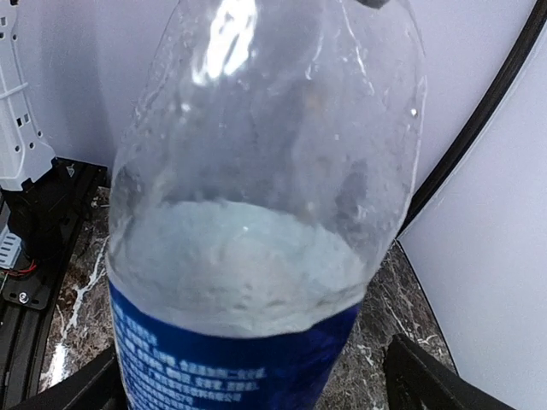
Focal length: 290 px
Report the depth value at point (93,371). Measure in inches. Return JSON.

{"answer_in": 2.5}

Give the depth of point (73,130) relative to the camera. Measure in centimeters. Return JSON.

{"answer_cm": 45.8}

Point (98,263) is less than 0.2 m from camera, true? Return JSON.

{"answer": false}

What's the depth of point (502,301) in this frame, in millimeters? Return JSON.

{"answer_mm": 425}

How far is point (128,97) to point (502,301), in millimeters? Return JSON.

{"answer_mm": 786}

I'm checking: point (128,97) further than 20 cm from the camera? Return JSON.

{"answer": true}

